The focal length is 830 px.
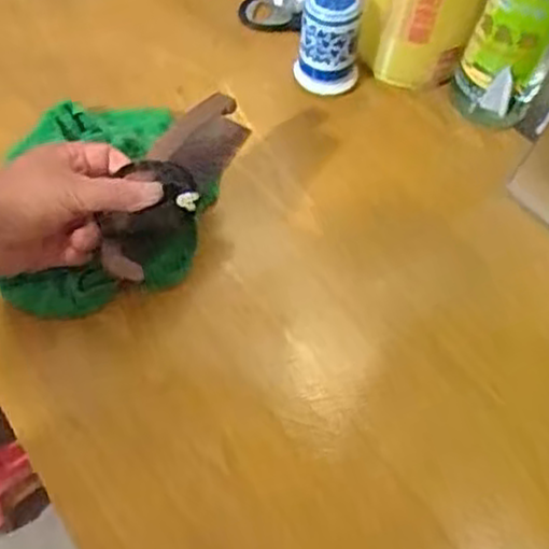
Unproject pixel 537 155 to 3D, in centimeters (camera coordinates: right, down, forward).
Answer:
(19.7, -9.2, 64.8)

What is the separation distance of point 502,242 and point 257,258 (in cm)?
17.2

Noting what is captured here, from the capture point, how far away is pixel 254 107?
2.186 feet

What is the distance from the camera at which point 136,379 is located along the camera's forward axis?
534 millimetres

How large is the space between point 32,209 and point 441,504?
0.299 m

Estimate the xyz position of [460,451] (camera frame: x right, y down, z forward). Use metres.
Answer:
(0.109, 0.104, 0.523)

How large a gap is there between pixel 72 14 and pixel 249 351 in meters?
0.354

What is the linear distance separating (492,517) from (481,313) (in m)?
0.129

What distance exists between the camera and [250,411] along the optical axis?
0.529 m

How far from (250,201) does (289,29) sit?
0.178 meters

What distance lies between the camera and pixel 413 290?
23.16 inches

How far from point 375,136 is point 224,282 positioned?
180mm

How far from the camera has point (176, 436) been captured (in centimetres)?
51.5

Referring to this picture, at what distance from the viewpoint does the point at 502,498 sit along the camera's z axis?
0.517 m

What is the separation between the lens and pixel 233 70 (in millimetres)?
688

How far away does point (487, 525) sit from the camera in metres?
0.509

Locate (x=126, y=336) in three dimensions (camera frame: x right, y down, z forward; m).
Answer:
(-0.101, 0.040, 0.555)

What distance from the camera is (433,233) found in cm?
61.2
